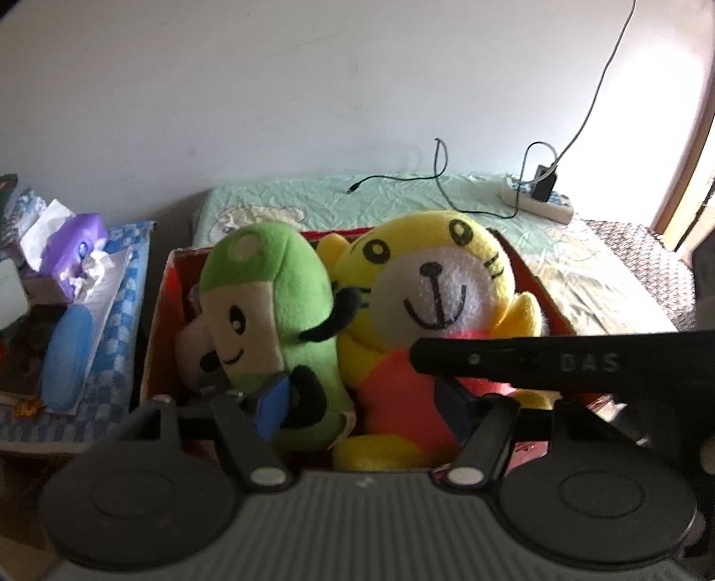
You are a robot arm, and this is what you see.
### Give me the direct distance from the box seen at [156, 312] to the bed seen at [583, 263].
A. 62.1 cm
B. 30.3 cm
A. 62.1 cm

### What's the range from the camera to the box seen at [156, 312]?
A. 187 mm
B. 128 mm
A. 187 mm

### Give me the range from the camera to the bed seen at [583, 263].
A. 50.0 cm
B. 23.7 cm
A. 50.0 cm

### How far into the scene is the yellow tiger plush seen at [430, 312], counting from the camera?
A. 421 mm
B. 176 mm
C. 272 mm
B. 176 mm

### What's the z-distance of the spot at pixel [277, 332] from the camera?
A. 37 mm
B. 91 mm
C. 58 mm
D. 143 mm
D. 143 mm

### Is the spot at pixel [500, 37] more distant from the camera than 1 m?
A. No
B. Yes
A. No

